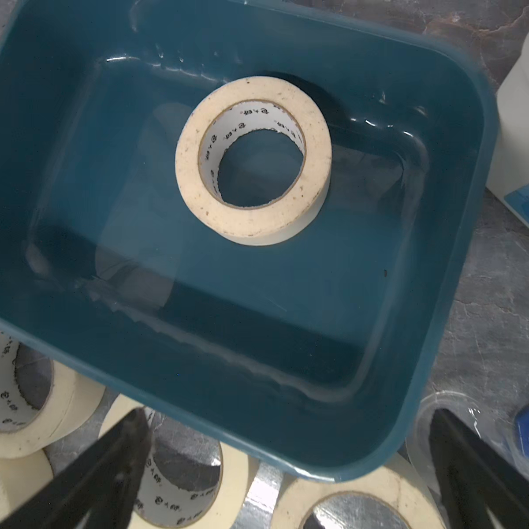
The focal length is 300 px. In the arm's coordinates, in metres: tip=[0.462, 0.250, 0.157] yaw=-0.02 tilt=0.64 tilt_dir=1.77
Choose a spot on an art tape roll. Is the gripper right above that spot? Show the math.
Art tape roll: at (254, 103)
Where the gripper would land: (315, 356)
Error right in the image ≈ -0.043 m
Error up in the image ≈ 0.176 m
Image right, in the arm's axes = (cos(yaw), sin(yaw)) = (cos(-0.02), sin(-0.02)) = (1.000, -0.020)
Image up, in the arm's axes = (-sin(yaw), cos(yaw)) = (0.020, 1.000)
Move = error right × image right + error up × image up = -0.043 × (1.000, -0.020) + 0.176 × (0.020, 1.000) = (-0.039, 0.177) m
Target = tip + move = (0.462, 0.250) + (-0.039, 0.177) = (0.423, 0.427) m
Length of the move = √((-0.039)² + 0.177²) = 0.181 m
Lined up (within 0.02 m)? 0.181 ≥ 0.02, so no
